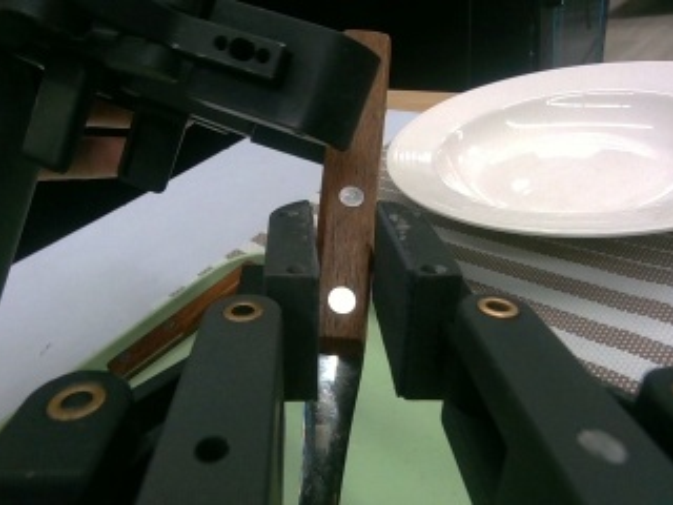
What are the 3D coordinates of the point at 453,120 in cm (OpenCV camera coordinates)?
(8.3, -9.4, 33.3)

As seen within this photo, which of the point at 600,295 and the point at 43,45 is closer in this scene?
the point at 43,45

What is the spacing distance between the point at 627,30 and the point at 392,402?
3.117 meters

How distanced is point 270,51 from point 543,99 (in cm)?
29.6

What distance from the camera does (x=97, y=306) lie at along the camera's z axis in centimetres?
29.4

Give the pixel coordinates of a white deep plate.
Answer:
[589, 148]

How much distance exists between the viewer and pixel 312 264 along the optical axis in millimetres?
78

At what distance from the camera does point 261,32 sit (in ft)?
0.322

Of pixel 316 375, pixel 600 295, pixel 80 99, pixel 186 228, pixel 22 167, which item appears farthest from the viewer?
pixel 186 228

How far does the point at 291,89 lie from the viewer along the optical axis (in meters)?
0.097

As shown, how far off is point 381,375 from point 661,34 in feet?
9.641

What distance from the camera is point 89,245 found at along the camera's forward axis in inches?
14.58

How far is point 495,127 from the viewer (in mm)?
334

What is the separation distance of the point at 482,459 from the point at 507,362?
0.061 ft

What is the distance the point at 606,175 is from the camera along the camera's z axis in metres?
0.273

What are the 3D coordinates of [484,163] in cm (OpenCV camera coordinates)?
(10.0, -6.1, 31.6)

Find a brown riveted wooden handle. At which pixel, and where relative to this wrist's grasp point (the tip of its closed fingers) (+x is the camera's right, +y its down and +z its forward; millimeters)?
(345, 240), offset (0, -9, -17)

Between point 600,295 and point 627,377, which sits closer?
point 627,377

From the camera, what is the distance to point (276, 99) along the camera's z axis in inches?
3.85
